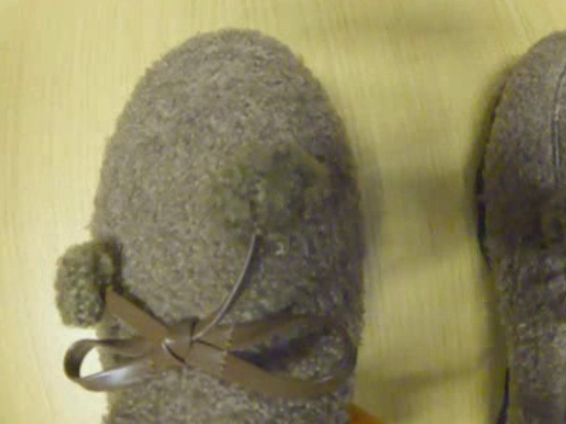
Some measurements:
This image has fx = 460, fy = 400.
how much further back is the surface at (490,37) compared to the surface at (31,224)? approx. 1.1 inches
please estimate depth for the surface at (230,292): approx. 4.0 inches
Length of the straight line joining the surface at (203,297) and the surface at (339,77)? approx. 5.0 inches
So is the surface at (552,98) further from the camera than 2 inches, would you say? yes
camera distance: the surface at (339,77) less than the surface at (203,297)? no
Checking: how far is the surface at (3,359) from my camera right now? approx. 6.2 inches
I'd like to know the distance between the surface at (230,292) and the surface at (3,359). approx. 5.0 inches
